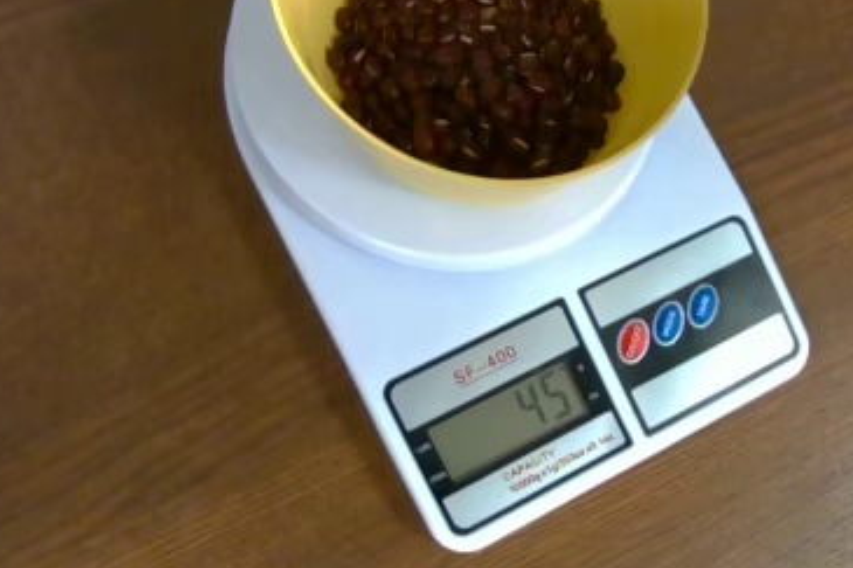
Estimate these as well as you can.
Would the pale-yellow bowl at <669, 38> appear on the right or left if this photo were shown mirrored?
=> left
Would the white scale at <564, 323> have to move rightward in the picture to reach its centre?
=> no
